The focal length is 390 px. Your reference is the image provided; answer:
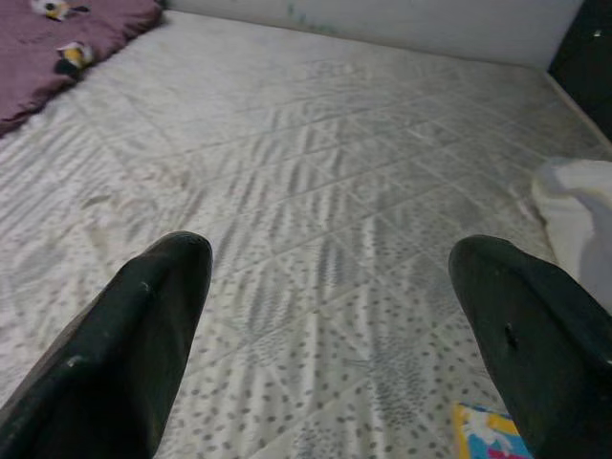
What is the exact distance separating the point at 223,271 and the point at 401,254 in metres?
0.256

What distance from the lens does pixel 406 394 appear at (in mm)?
418

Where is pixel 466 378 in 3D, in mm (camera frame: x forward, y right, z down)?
(442, 179, 171)

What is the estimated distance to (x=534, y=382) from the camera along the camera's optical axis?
6.9 centimetres

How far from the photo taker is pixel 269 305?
0.479 metres

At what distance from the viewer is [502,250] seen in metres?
0.087

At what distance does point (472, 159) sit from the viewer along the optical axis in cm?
80.4

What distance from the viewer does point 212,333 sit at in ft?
1.452

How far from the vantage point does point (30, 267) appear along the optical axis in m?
0.484

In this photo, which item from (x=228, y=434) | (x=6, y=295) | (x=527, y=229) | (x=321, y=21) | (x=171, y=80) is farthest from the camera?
(x=321, y=21)

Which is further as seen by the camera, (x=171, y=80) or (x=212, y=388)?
(x=171, y=80)

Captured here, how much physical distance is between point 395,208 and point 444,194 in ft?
0.373

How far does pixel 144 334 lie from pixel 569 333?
6.8cm

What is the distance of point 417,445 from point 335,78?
2.882ft

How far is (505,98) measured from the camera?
1.054 m

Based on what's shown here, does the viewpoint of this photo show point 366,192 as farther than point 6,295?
Yes

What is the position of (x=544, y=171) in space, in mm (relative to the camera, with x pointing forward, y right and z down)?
(657, 400, -97)

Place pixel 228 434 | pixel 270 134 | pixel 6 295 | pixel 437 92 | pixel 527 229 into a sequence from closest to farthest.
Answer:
pixel 228 434 → pixel 6 295 → pixel 527 229 → pixel 270 134 → pixel 437 92

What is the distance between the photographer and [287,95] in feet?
2.994

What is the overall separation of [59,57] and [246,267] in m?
0.709

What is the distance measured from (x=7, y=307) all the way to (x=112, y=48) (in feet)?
2.563

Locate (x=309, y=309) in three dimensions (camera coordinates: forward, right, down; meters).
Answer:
(0.482, 0.000, 0.100)

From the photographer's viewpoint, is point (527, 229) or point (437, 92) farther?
point (437, 92)
